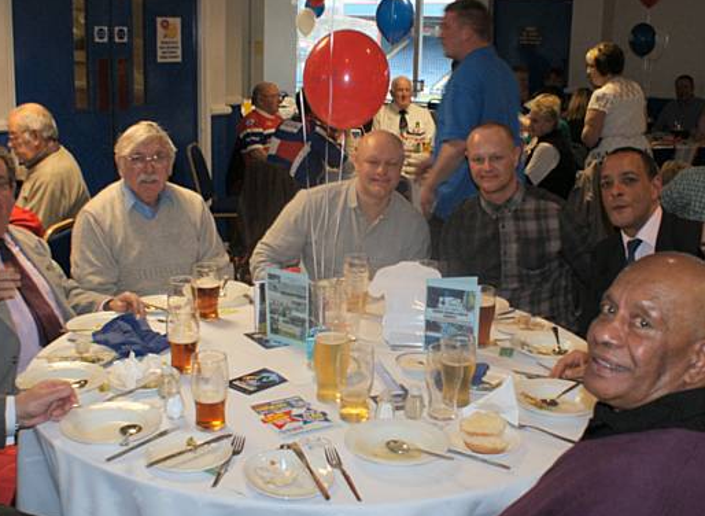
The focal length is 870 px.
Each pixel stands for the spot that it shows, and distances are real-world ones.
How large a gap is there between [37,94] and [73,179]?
2259 mm

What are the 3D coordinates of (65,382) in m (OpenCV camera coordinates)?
(-0.67, 0.29, 2.07)

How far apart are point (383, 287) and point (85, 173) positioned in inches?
183

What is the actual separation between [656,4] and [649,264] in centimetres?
1099

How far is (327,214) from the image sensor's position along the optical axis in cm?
333

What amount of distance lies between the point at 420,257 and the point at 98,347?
1.37 m

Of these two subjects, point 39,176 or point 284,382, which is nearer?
point 284,382

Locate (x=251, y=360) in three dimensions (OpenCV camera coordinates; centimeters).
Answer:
(-28, 28, 240)

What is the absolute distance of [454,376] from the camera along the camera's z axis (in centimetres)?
205

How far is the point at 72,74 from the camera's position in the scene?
6.41 meters

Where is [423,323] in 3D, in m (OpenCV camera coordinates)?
(0.20, 0.19, 2.50)

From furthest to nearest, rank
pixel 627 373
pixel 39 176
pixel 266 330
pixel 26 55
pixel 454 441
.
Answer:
pixel 26 55
pixel 39 176
pixel 266 330
pixel 454 441
pixel 627 373

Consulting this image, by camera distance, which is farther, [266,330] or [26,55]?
[26,55]

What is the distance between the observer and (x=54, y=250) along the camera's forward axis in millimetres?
3395

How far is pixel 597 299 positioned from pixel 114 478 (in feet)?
6.49

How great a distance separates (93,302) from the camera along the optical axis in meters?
2.96

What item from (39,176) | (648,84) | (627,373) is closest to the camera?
(627,373)

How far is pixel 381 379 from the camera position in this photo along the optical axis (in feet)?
7.56

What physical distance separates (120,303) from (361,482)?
4.20 feet

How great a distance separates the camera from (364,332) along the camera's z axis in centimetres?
263

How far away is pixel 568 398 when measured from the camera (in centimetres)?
218

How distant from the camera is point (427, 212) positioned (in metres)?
4.30
